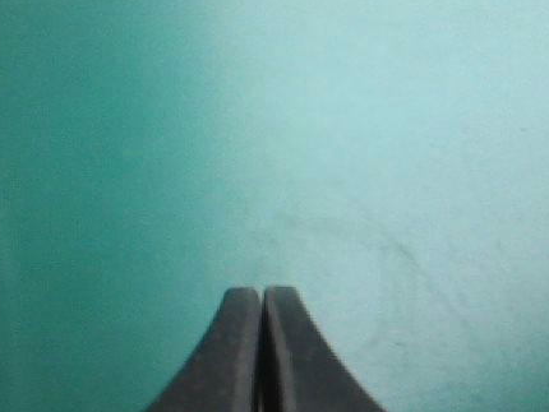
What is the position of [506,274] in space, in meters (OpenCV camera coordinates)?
(0.126, 0.037, 0.353)

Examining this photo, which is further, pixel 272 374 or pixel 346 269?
pixel 346 269

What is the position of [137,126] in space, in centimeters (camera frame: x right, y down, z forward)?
(-8.4, -4.9, 38.2)

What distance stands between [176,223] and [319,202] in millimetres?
83

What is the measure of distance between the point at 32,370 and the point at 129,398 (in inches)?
2.06

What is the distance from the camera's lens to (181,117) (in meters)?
0.385

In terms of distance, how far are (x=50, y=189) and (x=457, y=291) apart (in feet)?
0.775

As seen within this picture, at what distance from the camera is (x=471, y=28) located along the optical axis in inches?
16.41

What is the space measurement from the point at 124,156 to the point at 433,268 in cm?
18.9

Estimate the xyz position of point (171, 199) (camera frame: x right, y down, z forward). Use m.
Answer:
(-0.059, -0.004, 0.364)

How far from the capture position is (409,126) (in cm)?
38.7

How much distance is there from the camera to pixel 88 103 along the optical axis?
1.273 ft

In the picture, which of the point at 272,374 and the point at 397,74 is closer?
the point at 272,374

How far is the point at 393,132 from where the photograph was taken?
0.385m

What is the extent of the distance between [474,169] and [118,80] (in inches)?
8.88

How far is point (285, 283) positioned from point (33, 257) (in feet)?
0.457

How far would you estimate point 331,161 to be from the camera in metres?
0.376

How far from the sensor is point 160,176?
369 mm

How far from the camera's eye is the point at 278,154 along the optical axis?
1.235ft

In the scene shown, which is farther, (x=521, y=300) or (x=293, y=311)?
(x=521, y=300)

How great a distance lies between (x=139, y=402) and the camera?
32.3 cm
